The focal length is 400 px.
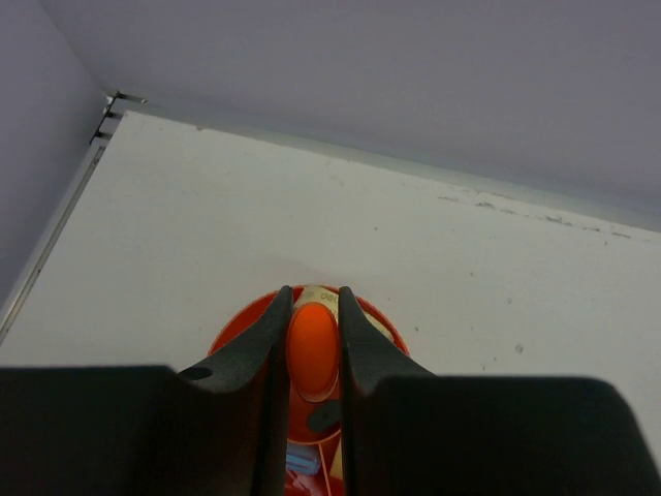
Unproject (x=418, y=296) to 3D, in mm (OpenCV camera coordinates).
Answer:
(80, 44, 394)

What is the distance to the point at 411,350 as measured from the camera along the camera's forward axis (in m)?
0.374

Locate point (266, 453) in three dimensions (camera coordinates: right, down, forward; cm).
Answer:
(-1.6, 4.5, 9.0)

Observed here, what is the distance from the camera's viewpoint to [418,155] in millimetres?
453

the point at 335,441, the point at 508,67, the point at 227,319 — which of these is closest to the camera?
the point at 335,441

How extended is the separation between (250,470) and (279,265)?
1.087 feet

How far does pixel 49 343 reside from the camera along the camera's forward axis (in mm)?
366

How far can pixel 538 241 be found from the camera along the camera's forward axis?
420mm

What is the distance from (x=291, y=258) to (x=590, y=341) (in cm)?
30.0

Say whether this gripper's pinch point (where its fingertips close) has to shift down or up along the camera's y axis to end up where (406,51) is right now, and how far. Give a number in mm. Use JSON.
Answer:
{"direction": "up", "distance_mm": 189}

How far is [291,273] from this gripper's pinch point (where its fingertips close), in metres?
0.252

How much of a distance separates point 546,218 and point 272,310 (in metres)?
0.396

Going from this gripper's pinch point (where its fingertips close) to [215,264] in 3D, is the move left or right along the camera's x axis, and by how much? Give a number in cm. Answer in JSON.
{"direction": "left", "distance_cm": 11.2}

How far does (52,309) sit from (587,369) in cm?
50.7

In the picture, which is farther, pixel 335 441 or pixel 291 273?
pixel 291 273

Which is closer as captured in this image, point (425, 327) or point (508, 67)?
point (508, 67)

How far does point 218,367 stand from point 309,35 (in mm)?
329

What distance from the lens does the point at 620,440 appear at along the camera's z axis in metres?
0.031

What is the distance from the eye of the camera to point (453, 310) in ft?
1.278

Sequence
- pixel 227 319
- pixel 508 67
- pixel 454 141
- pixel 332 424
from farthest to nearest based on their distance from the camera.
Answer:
1. pixel 454 141
2. pixel 227 319
3. pixel 508 67
4. pixel 332 424

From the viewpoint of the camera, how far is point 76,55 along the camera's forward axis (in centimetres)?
43.3

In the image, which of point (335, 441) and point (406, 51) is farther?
point (406, 51)

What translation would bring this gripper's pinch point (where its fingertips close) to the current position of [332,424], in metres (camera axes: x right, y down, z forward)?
(0.005, 0.077, 0.086)

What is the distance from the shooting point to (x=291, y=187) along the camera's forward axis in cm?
43.4

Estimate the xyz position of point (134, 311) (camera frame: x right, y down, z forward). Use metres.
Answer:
(-0.192, 0.057, 0.379)

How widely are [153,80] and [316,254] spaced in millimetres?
267

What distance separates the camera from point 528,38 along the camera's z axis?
0.969 ft
